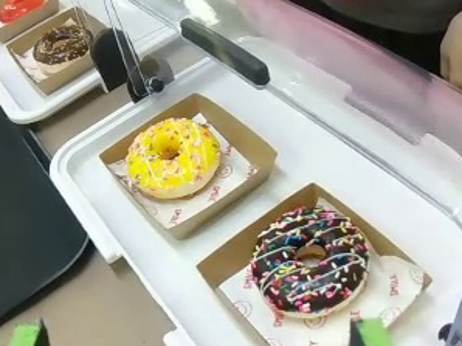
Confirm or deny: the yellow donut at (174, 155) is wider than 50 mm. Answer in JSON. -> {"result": true}
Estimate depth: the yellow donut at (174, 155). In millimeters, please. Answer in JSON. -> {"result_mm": 568}
